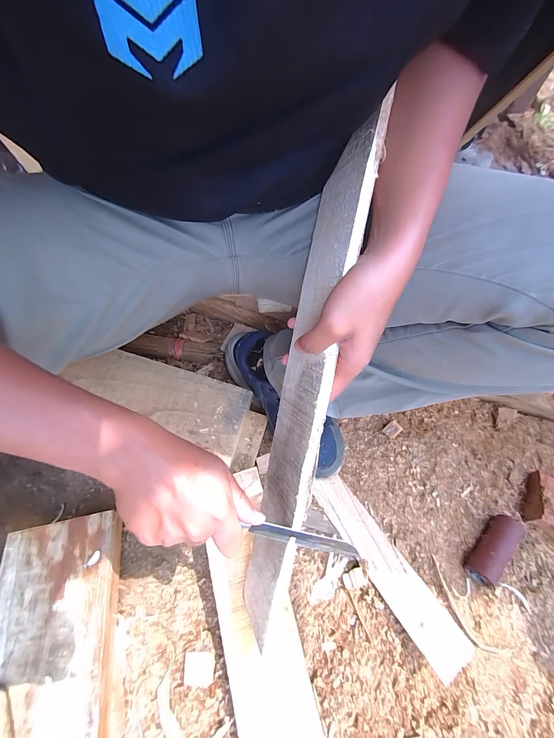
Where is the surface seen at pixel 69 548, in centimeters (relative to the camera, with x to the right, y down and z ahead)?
(-24.9, 21.5, 36.0)

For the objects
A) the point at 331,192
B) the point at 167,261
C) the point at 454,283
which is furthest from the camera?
the point at 167,261

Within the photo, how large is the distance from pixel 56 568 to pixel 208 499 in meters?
0.247

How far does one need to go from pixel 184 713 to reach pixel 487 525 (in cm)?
49.1

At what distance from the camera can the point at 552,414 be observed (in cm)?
54.0

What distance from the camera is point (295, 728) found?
0.344m

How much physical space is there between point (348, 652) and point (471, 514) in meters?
0.279

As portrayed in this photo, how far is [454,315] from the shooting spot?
0.243 m

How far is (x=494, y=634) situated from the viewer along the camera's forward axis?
0.404 m

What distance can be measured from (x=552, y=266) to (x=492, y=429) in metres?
0.447

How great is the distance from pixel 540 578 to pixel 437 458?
0.201 m

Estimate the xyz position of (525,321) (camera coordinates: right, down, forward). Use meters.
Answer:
(0.188, -0.036, 0.214)

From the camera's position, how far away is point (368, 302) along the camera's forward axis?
22.5 cm

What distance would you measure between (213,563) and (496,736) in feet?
1.294

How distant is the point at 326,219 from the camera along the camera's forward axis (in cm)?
29.2

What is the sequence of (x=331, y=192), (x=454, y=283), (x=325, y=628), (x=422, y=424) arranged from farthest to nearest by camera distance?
1. (x=422, y=424)
2. (x=325, y=628)
3. (x=331, y=192)
4. (x=454, y=283)

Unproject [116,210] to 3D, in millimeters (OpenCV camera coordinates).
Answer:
(-167, -167, 300)

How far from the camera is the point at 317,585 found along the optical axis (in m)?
0.405

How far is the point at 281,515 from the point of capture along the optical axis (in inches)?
12.17

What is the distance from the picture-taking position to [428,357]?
0.289m

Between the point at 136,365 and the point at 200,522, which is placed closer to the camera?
the point at 200,522

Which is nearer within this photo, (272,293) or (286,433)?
(286,433)

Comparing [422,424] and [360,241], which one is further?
[422,424]
